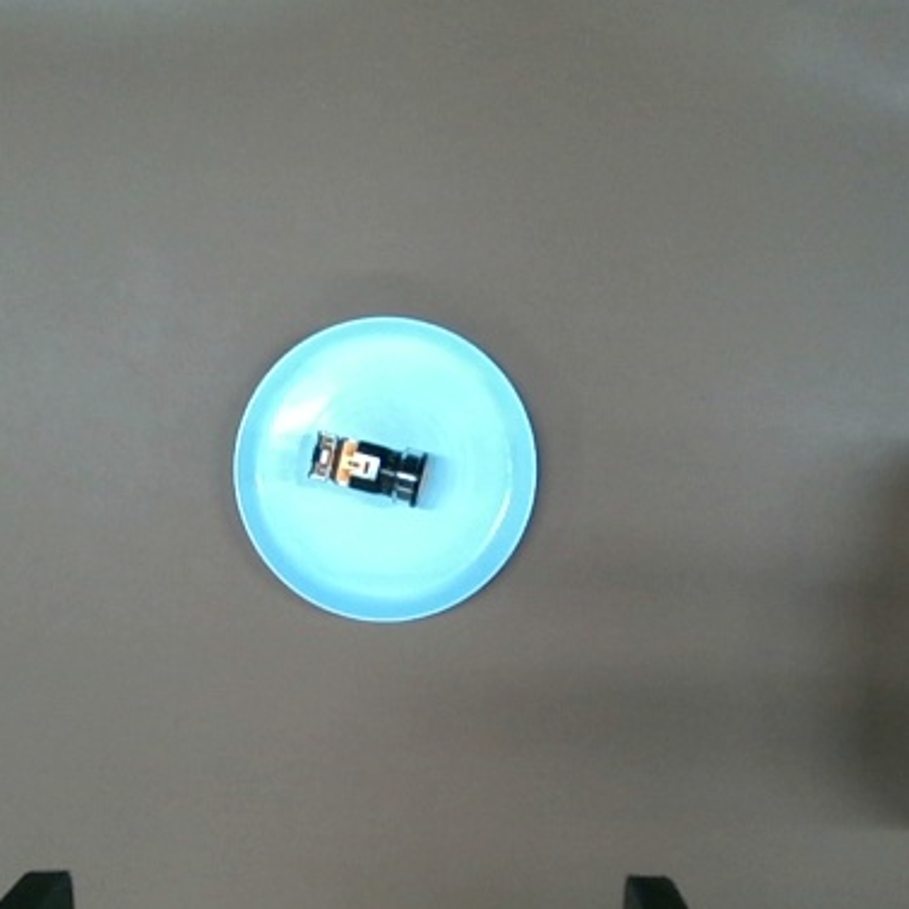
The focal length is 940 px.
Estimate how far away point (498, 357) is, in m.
0.583
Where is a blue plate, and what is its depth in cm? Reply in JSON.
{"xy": [395, 383], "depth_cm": 57.9}
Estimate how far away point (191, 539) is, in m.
0.596
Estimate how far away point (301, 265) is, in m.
0.576
